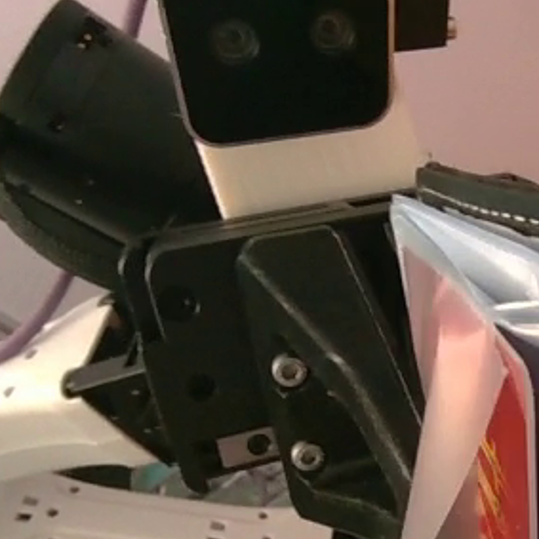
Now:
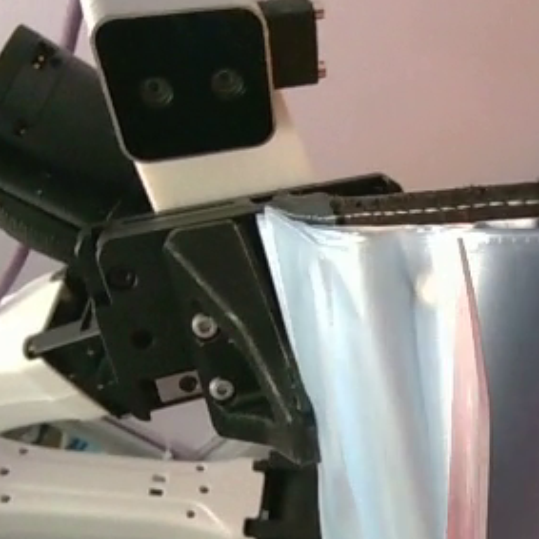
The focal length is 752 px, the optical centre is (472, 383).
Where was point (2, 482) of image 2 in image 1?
[50, 525]
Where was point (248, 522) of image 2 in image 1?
out of view
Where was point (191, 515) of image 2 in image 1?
out of view
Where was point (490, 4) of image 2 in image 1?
out of view
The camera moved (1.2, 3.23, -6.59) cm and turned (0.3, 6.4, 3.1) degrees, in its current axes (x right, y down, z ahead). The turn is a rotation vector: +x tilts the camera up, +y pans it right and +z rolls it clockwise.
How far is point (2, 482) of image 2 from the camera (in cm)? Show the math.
In image 1: (50, 525)
Lens distortion: too large to triangulate
Depth ≈ 44.8 cm
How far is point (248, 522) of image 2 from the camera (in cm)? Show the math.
In image 1: out of view, so can't triangulate
Depth ≈ 48.2 cm
